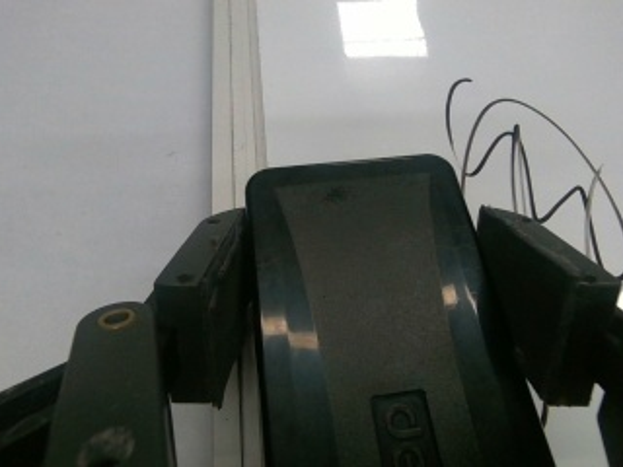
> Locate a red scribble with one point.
not in view
> Find a black eraser. Give the pixel, then the depth in m.
(374, 300), 0.080m
> Check whether the distance from the camera to the spot at pixel (197, 189) is below 0.3m.
yes
> What is the depth value of the black scribble?
around 0.142m
